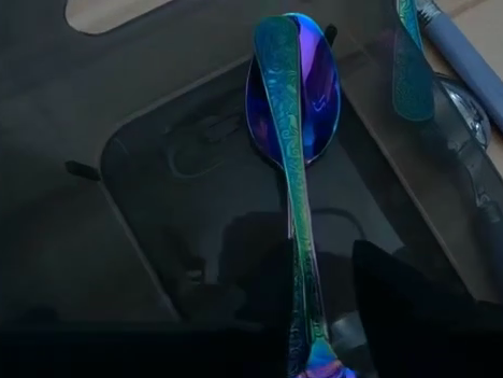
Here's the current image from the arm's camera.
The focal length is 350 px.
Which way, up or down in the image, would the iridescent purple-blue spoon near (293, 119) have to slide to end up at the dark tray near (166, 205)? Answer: Down.
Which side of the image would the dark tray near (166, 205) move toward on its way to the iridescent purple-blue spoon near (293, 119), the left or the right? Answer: Right.
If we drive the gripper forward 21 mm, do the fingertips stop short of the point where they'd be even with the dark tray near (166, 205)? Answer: Yes.
